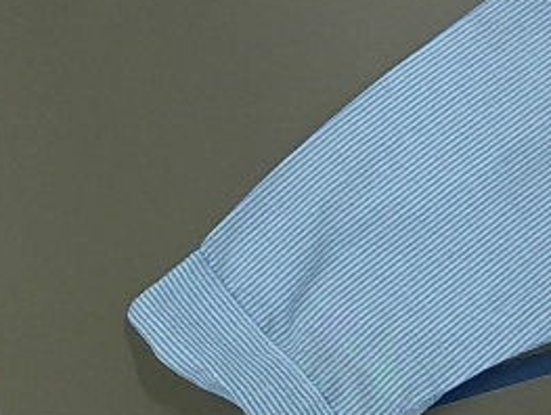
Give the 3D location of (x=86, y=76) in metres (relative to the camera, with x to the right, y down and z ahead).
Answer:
(-0.087, -0.060, 0.449)

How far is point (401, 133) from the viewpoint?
1.491 ft

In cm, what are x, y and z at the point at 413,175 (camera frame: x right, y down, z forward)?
(6.3, -1.5, 44.9)

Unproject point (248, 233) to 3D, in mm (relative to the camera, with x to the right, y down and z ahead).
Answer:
(-12, 12, 439)

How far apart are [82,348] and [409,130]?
0.586 ft

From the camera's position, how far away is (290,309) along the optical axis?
434 mm

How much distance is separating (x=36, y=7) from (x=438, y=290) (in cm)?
22.6

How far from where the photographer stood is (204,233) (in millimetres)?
440

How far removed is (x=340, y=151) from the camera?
0.449m

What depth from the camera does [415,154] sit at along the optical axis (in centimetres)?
45.2

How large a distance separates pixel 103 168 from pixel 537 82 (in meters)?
0.206

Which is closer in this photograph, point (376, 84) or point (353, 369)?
point (353, 369)

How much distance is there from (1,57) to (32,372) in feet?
0.474

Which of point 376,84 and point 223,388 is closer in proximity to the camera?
point 223,388

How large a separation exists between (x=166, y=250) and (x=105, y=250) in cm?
2.7

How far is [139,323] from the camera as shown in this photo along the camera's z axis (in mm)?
422

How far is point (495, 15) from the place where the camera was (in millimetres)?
471

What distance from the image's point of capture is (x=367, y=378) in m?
0.424

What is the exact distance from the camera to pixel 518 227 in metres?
0.452

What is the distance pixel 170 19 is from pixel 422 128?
12.7 cm
